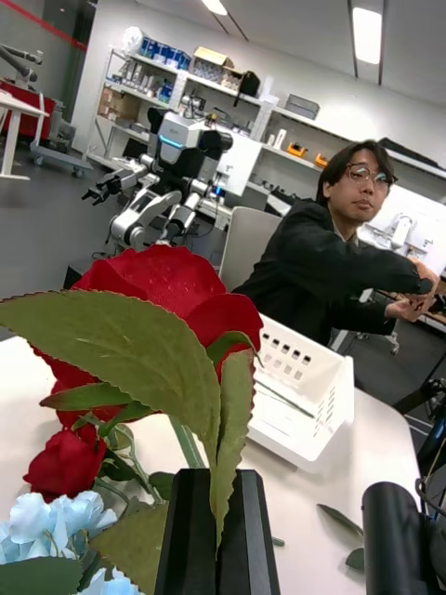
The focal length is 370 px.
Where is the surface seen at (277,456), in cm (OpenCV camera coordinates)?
(9.1, 25.7, 58.9)

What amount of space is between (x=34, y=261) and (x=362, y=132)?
4.710 metres

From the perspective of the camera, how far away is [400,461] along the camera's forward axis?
70.4 cm

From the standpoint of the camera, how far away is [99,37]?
6033 mm

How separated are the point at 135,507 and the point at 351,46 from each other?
5.358 m

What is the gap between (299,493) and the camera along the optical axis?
1.753 feet

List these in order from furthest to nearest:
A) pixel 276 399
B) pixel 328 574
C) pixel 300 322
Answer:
pixel 300 322 → pixel 276 399 → pixel 328 574

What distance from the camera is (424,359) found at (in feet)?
13.027

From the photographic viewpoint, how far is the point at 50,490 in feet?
1.210

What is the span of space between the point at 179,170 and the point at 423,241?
1629 mm

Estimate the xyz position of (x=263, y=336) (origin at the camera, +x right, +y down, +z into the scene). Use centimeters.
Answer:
(9.4, 8.5, 80.9)

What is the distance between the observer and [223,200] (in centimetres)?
322.9

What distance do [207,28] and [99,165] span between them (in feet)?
9.275

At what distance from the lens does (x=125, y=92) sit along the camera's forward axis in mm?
6066

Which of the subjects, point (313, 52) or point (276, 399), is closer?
point (276, 399)

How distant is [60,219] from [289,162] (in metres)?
3.498

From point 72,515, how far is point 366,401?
0.737 meters

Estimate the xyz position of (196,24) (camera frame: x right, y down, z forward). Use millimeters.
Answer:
(-377, -4206, 5541)

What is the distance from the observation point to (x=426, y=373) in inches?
142.13

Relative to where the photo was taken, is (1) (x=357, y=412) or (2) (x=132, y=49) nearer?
(1) (x=357, y=412)

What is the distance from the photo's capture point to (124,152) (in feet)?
20.746

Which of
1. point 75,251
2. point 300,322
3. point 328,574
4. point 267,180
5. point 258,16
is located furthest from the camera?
point 267,180

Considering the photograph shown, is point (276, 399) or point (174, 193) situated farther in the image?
point (174, 193)
